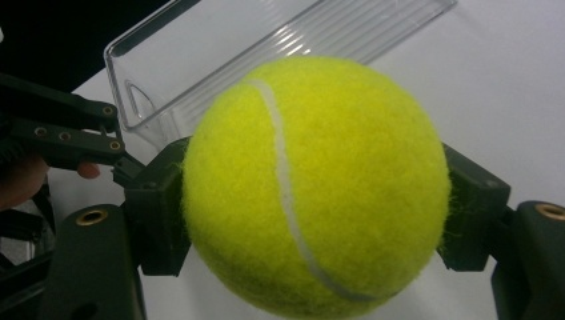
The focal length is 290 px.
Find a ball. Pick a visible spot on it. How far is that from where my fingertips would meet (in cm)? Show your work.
Where the fingertips would meet: pixel (304, 182), depth ≈ 11.2 cm
Ball: pixel (313, 183), depth ≈ 5.6 cm
Forward = object depth - fingertip depth = 5.6 - 11.2 = -5.6 cm
Right of the fingertips ≈ -0.3 cm
Down from the fingertips ≈ -0.4 cm
Straight-line distance = sqrt(forward^2 + right^2 + down^2) = sqrt((-5.6)^2 + (-0.3)^2 + (-0.4)^2) = 5.6 cm
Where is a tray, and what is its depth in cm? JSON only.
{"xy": [267, 46], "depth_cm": 27.8}
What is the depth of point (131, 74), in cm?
23.9
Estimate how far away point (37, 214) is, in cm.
124.0
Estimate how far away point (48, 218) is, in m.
0.27
